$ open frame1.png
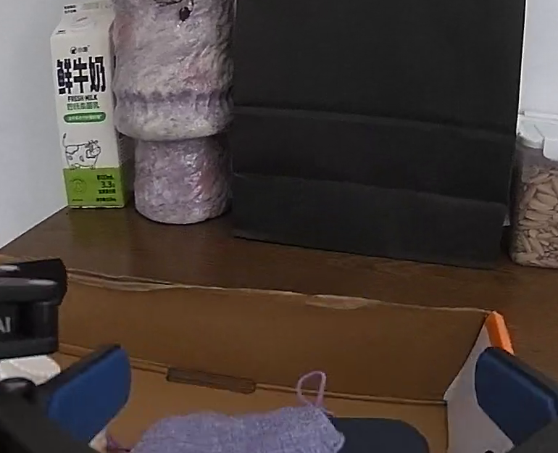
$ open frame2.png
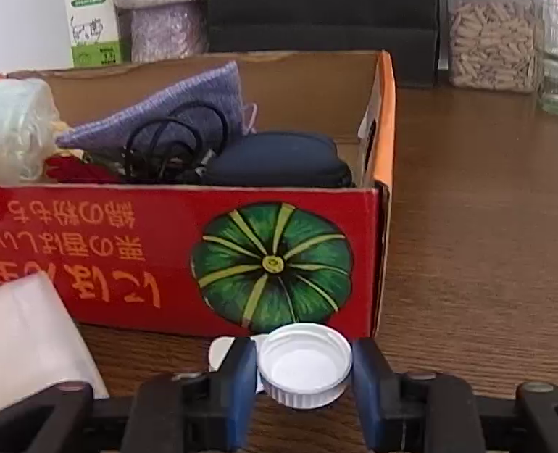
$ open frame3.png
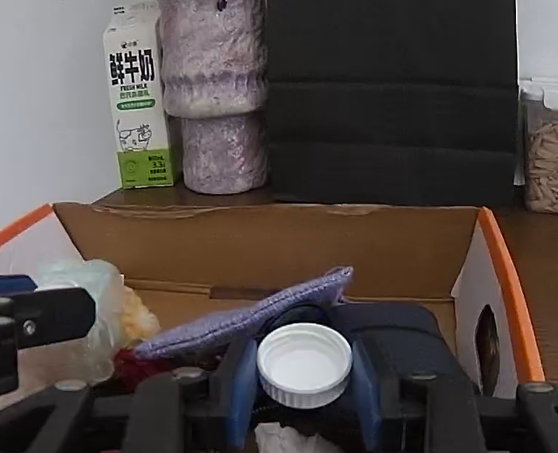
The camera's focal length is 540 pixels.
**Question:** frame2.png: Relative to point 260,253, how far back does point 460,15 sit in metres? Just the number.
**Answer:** 0.308

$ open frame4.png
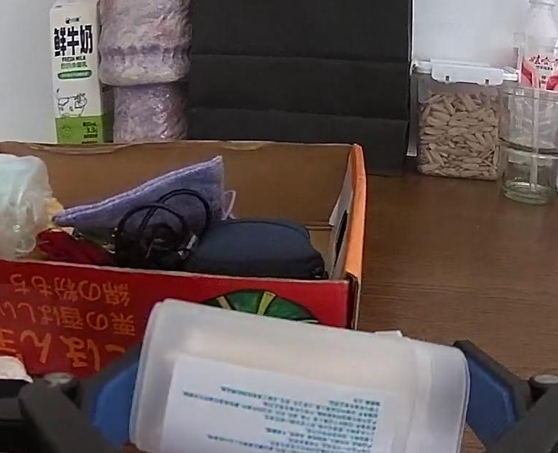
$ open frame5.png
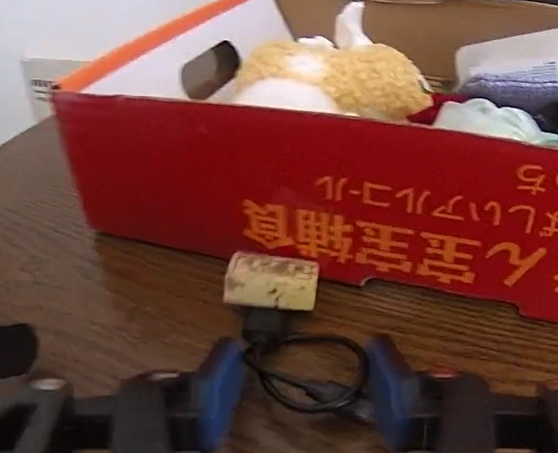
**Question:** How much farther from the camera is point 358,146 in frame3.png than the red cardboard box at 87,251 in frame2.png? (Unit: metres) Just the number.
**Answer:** 0.332

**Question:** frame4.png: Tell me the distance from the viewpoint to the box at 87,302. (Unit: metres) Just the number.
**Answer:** 0.214

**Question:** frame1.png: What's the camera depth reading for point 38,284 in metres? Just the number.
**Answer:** 0.151

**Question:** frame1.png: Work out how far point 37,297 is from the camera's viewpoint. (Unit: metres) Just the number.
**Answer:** 0.149

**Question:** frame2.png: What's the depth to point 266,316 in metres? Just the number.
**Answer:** 0.206

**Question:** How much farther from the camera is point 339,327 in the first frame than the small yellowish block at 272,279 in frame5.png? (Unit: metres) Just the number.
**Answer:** 0.114

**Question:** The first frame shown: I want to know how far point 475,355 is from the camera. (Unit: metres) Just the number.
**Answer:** 0.273

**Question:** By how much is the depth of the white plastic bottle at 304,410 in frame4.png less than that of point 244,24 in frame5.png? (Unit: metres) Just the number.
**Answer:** 0.226

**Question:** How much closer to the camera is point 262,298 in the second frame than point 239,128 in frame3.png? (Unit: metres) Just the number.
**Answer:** 0.400

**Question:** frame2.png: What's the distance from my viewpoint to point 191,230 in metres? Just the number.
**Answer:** 0.190

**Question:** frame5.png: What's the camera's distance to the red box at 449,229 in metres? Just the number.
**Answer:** 0.167

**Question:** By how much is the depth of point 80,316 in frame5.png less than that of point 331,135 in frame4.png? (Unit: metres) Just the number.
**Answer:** 0.391

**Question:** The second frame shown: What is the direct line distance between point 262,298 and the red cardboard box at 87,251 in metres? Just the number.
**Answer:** 0.072

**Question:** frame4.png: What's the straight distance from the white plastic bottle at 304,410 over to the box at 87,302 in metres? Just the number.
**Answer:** 0.134

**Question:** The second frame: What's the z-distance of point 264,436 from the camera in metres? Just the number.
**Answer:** 0.174

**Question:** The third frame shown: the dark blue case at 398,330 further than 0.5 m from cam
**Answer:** no

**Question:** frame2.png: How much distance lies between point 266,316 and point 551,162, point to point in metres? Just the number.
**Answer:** 0.268

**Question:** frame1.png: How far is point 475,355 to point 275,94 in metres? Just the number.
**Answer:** 0.295

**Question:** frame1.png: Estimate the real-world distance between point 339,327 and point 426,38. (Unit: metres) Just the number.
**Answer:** 0.256

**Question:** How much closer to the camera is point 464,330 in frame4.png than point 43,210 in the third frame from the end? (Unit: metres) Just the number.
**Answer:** 0.105

